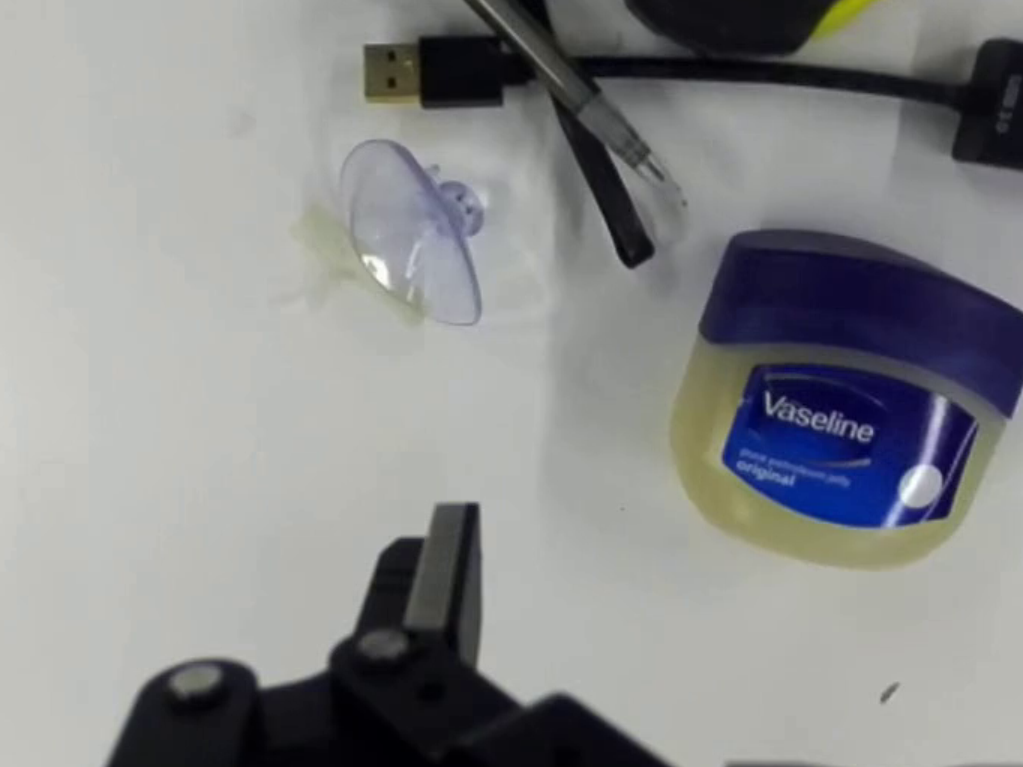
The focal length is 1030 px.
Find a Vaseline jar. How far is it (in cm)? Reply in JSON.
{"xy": [858, 365], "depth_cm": 21.2}
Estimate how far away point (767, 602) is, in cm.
27.9
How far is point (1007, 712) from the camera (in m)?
0.292
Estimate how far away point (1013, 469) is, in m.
0.268
